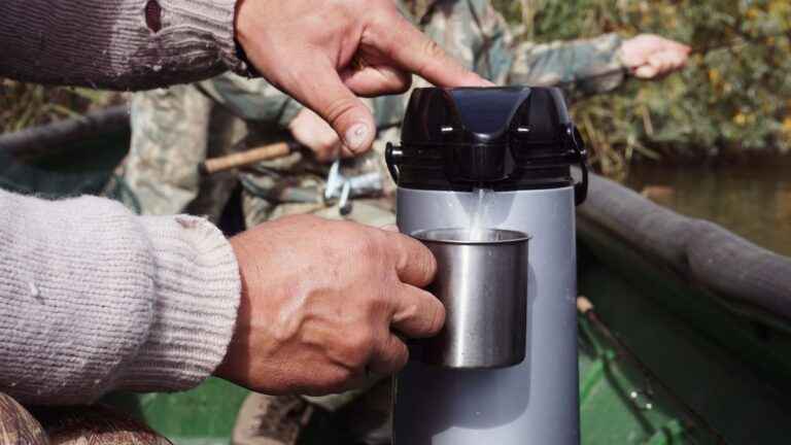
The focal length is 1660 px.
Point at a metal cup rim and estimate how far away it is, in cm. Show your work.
Location: (443, 240)
Opposite edges: (411, 235), (531, 238)
Apparent span = sqrt((531 - 411)^2 + (238 - 235)^2) = 120 px
Real span ≈ 7.8 cm
Distance from the camera = focal length * real span / apparent span = 1660 * 7.8 / 120 = 107.9 cm
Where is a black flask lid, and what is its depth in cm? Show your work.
Location: (486, 140)
Opposite edges: (387, 150), (579, 136)
Apparent span = sqrt((579 - 387)^2 + (150 - 136)^2) = 193 px
Real span ≈ 13.2 cm
Distance from the camera = focal length * real span / apparent span = 1660 * 13.2 / 193 = 113.5 cm
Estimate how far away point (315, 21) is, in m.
1.248
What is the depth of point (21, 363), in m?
0.941
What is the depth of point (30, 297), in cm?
93.6
